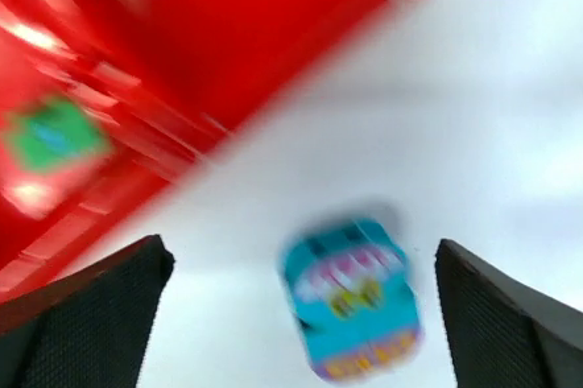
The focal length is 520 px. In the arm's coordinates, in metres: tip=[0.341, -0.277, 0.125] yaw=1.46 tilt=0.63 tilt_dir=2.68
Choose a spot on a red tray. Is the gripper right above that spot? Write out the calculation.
Red tray: at (164, 8)
Spot straight below the gripper: (254, 155)
Offset right in the picture ≈ -0.038 m
Offset up in the picture ≈ 0.067 m
Picture right, in the arm's axes = (cos(yaw), sin(yaw)) = (cos(1.46), sin(1.46)) = (0.111, 0.994)
Picture up, in the arm's axes = (-sin(yaw), cos(yaw)) = (-0.994, 0.111)
Move = offset right × picture right + offset up × picture up = -0.038 × (0.111, 0.994) + 0.067 × (-0.994, 0.111) = (-0.071, -0.030) m
Goal = tip + move = (0.341, -0.277) + (-0.071, -0.030) = (0.270, -0.307) m
Distance to move = √((-0.071)² + (-0.030)²) = 0.077 m
Lined up (within 0.02 m)? 0.077 ≥ 0.02, so no
